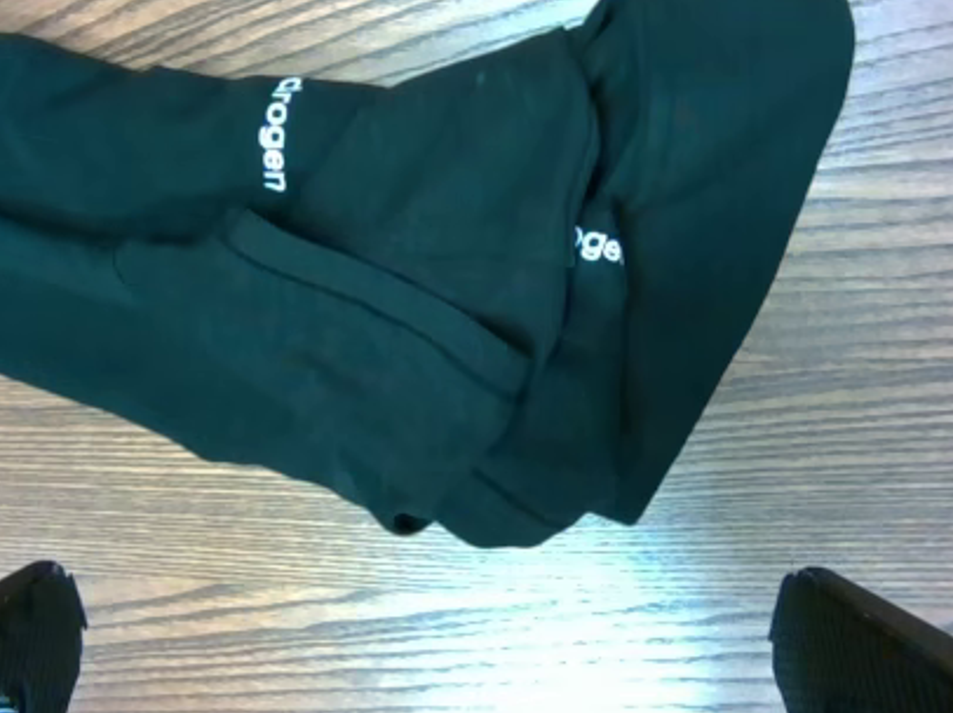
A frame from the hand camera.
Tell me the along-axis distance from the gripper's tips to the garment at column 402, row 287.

18.1 cm

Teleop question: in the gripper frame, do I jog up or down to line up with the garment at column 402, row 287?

down

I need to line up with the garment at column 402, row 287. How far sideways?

0.9 cm to the left

